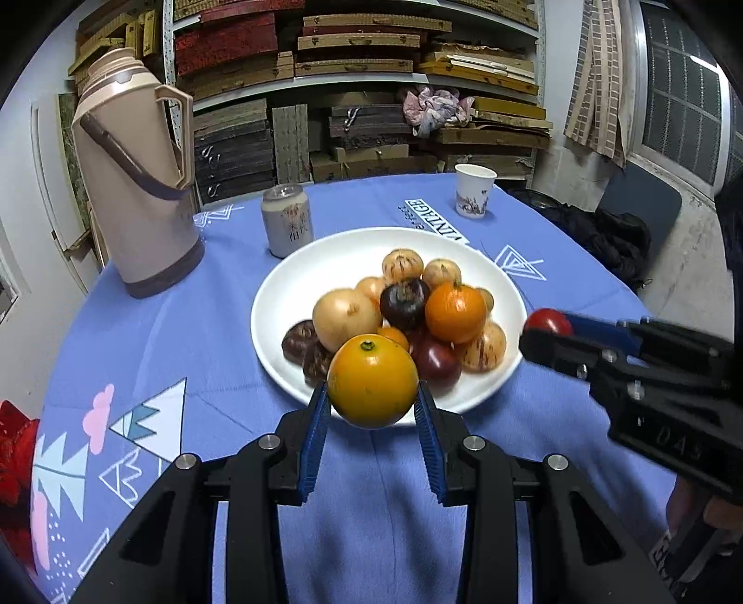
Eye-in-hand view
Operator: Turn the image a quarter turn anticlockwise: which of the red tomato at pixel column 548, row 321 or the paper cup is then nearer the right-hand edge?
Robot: The red tomato
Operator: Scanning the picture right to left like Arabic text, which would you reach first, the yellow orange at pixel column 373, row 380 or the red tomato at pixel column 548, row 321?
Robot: The red tomato
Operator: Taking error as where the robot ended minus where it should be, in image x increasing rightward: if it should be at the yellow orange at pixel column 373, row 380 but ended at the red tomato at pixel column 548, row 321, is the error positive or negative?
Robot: Positive
